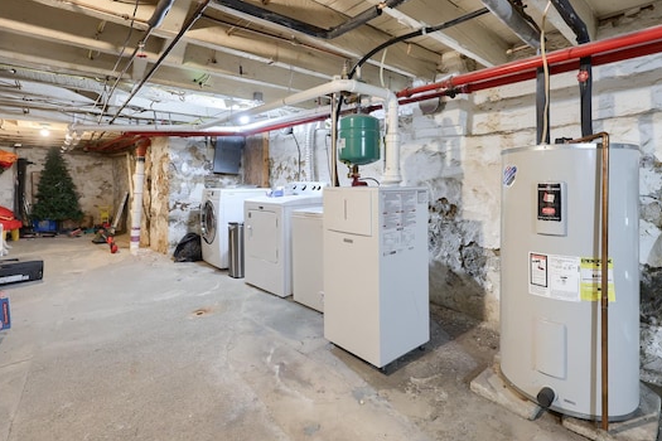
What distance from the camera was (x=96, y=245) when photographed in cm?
622

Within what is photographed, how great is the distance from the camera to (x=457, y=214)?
2693mm

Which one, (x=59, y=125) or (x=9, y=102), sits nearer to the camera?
(x=9, y=102)

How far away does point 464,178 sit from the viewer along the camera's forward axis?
2621mm

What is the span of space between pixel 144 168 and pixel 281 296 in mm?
3949

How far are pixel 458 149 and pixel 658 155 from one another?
4.09 feet

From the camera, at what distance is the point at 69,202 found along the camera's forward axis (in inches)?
305

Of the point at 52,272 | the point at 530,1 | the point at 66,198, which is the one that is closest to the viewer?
the point at 530,1

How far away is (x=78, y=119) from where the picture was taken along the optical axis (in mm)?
4300

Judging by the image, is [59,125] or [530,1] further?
[59,125]

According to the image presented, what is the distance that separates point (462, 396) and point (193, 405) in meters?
1.38

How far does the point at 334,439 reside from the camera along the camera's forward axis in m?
1.49

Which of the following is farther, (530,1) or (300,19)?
(300,19)

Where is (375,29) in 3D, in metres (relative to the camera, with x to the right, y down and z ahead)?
(0.32, -1.33, 2.22)

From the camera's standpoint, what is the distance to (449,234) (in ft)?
9.06

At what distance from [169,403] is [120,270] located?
3181mm

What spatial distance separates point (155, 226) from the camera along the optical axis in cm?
542

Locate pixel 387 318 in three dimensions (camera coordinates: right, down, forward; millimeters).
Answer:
(341, 567, 1929)

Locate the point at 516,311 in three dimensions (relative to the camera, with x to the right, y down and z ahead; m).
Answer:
(0.93, 0.46, 1.60)

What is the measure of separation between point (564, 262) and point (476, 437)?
867 millimetres

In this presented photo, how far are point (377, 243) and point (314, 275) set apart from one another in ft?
3.86

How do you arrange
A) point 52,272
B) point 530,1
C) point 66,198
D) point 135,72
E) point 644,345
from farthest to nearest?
1. point 66,198
2. point 52,272
3. point 135,72
4. point 644,345
5. point 530,1

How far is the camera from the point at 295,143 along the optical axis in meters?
4.34
